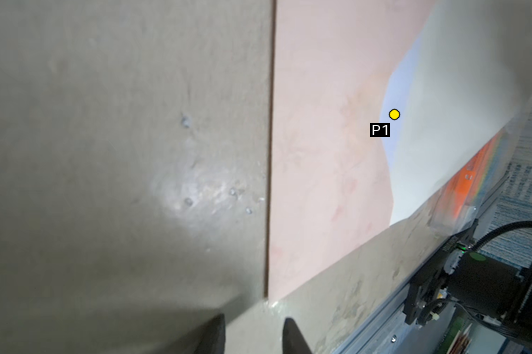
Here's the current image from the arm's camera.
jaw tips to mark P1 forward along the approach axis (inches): 2.4
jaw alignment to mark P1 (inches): right: 2.9 / up: 2.7
